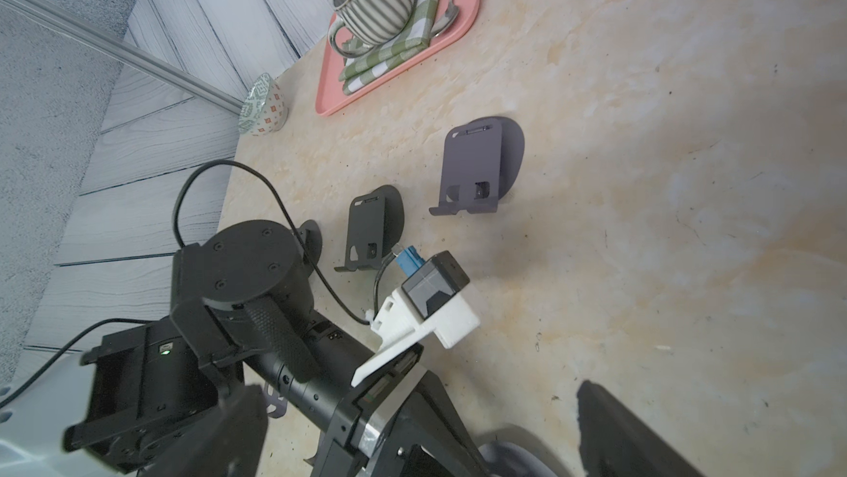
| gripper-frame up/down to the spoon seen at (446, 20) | Up 10 cm. |
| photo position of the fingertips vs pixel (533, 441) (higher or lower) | Higher. |
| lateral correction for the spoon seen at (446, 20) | Right. |
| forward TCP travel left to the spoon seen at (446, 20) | 36 cm. |
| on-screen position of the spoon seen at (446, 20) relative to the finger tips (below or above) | Above. |
